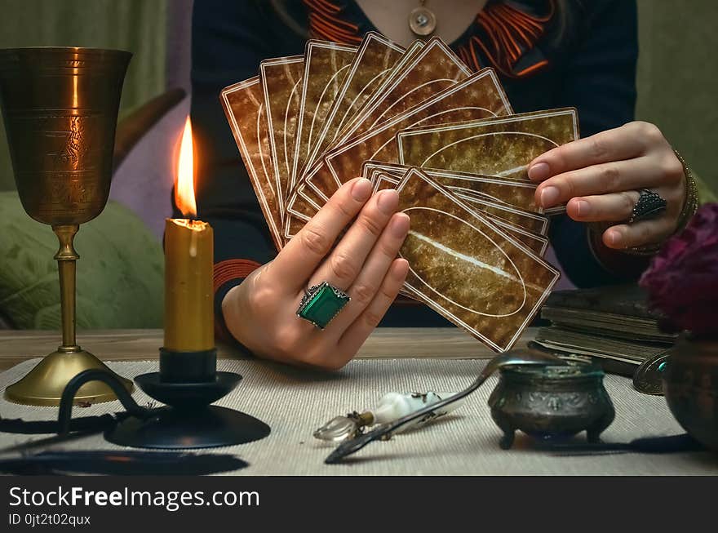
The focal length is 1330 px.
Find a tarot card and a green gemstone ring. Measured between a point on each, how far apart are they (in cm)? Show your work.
Tarot card: at (427, 113), depth ≈ 86.0 cm
Green gemstone ring: at (321, 304), depth ≈ 82.1 cm
Difference in the image plane ≈ 14.0 cm
Depth difference = 86.0 - 82.1 = 3.9 cm
Distance = √(difference in the image plane² + depth difference²) = √(14.0² + 3.9²) = 14.5 cm
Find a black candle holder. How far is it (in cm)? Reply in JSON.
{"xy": [183, 406], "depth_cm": 67.9}
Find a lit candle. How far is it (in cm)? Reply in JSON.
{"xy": [188, 265], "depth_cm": 65.5}
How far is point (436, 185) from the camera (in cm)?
84.2
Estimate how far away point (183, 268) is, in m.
0.655
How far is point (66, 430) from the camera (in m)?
0.684
